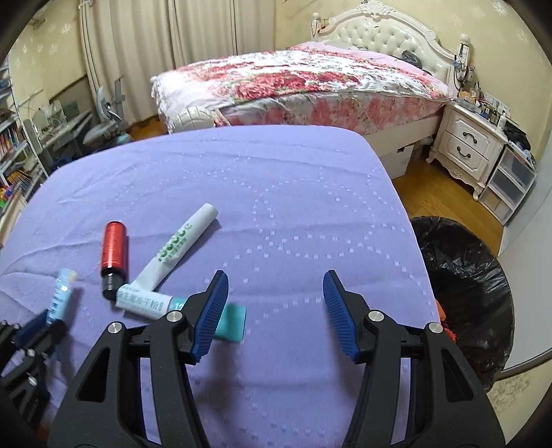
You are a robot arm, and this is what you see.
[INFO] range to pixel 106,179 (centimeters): 24.3
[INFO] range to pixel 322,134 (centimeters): 27.5
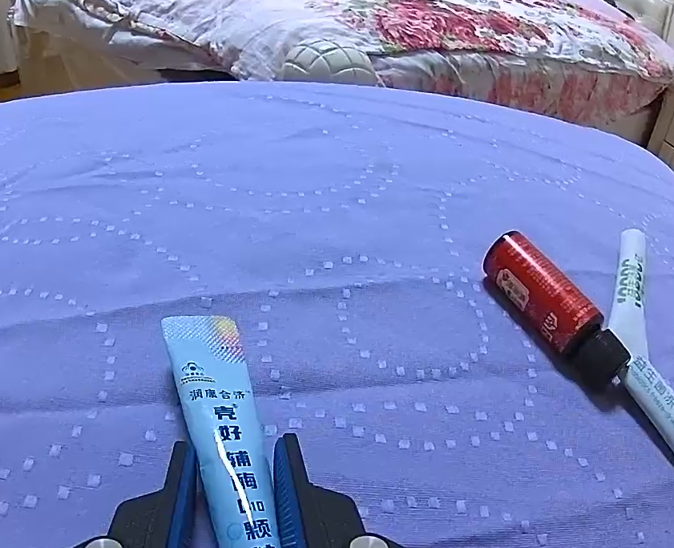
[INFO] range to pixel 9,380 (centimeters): 13.4
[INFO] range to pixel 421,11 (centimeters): 64.6
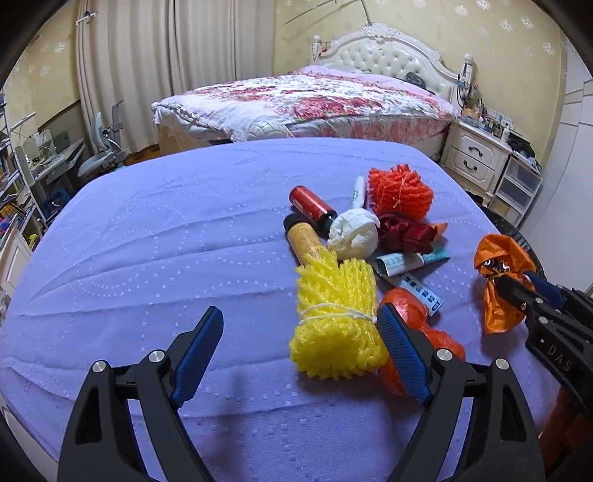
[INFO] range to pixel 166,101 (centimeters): 117.4
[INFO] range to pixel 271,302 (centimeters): 16.1
